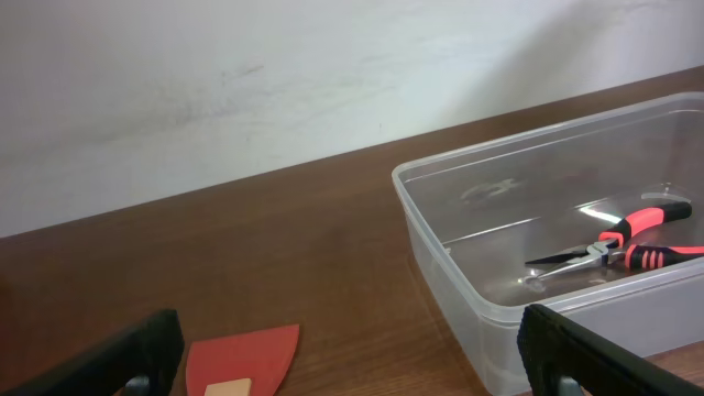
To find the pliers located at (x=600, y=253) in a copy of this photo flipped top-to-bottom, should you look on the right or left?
right
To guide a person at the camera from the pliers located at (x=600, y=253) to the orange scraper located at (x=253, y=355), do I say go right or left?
left
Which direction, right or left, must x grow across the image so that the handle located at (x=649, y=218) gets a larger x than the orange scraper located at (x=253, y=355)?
right
